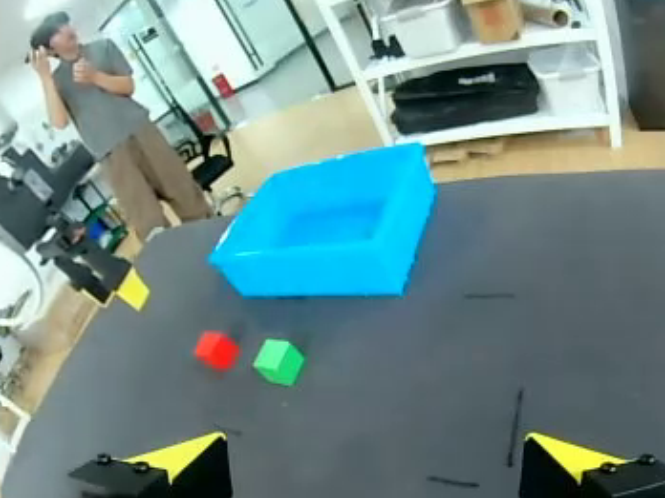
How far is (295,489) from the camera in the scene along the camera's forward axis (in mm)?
275

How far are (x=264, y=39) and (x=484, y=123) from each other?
2767 mm

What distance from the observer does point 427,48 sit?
1.523m

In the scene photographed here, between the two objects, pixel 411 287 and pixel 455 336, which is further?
pixel 411 287

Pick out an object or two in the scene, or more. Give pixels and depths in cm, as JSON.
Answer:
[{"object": "mat", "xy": [492, 432], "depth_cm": 23.9}]

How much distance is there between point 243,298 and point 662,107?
1.890 m

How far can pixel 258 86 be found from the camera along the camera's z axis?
3.977 meters

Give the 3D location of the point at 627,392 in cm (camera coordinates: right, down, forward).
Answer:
(19.7, 9.2, 20.6)

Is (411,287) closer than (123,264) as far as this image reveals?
No

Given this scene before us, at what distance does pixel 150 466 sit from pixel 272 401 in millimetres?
295

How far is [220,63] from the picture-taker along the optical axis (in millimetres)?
3846

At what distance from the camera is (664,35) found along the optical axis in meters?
1.069

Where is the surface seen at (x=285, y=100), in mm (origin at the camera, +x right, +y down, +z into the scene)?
(-512, -1546, 3987)

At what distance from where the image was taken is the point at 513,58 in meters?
1.738

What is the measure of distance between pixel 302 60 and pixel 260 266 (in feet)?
12.243

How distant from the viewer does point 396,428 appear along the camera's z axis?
0.277m

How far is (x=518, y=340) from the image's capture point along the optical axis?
0.924 ft

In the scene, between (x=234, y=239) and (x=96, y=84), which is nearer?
(x=234, y=239)
